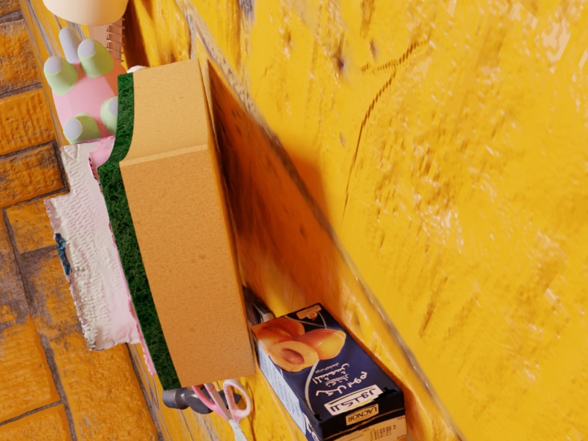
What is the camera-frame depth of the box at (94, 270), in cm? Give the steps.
Edges: (106, 137), (150, 373)
Actual size parallel to the image plane ≈ 23.5 cm
Apparent size = sqrt((150 - 106)^2 + (373 - 137)^2) = 240 px
Focal length ≈ 730 px
Distance = focal length * actual size / apparent size = 730 * 23.5 / 240 = 71.5 cm
